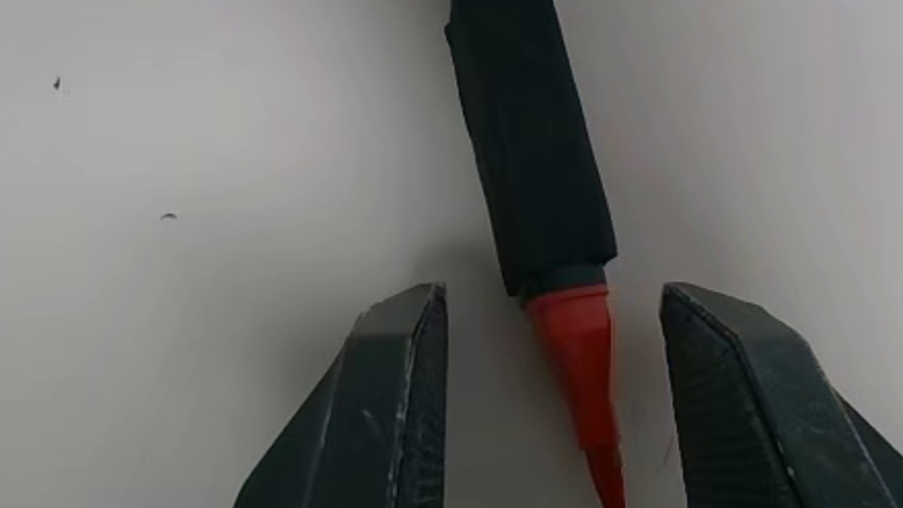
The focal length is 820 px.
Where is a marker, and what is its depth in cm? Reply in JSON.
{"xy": [552, 225], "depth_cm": 10.6}
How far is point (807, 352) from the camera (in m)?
0.077
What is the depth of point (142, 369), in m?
0.108
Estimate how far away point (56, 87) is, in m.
0.119
